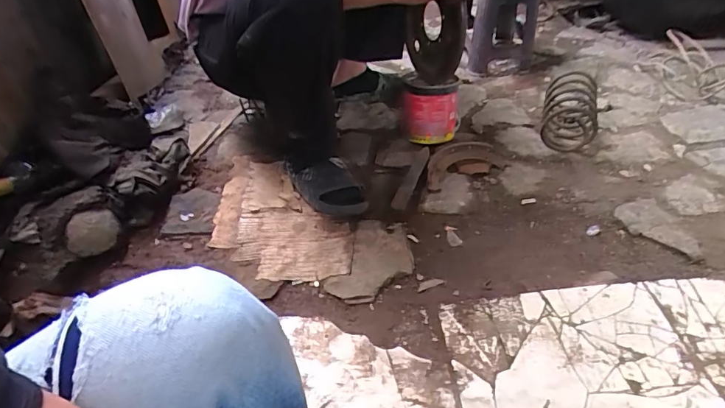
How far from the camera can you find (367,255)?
896mm

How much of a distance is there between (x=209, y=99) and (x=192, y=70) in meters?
0.233

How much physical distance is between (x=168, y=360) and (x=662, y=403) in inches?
28.97

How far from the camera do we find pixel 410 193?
1.016 meters

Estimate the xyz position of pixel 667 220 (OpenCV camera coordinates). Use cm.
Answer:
(62.9, 3.4, 90.8)

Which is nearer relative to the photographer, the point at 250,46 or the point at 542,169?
the point at 250,46

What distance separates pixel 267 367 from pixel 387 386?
466 mm

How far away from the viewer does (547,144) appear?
115.8 cm

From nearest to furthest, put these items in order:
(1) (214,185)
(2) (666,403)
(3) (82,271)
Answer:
1. (2) (666,403)
2. (3) (82,271)
3. (1) (214,185)

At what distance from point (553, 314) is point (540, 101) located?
758mm

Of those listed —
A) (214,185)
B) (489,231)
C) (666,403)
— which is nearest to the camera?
(666,403)

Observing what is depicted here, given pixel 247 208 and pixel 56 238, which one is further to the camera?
pixel 247 208

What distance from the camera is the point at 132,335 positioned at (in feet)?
0.813

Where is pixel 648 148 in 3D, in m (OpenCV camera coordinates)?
(0.732, -0.142, 1.129)

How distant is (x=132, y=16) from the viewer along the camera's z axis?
1282 millimetres

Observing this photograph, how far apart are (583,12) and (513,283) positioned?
1368 millimetres

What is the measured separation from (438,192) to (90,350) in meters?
0.865

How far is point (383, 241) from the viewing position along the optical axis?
934mm

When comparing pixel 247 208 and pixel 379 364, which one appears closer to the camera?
pixel 379 364

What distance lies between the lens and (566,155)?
1.132 m

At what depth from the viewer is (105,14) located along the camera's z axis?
3.681ft

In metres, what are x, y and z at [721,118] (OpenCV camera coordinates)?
(0.968, -0.231, 1.189)

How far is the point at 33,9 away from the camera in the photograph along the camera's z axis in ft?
3.220
